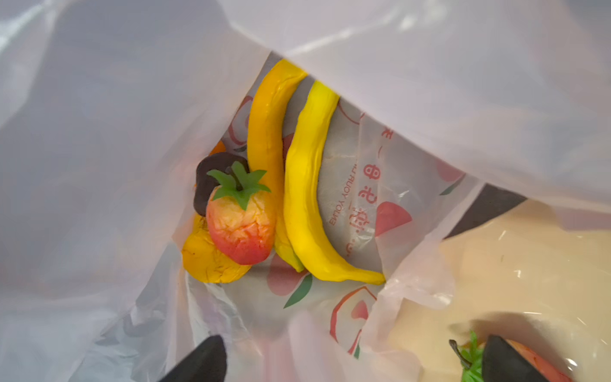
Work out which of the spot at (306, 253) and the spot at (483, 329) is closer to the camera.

the spot at (483, 329)

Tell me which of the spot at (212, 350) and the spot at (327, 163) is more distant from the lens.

the spot at (327, 163)

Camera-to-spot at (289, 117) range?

about 30.0 centimeters

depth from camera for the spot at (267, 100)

about 27.8 centimeters

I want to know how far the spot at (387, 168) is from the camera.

about 24.6 centimeters

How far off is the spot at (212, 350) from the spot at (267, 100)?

about 22.2 centimeters

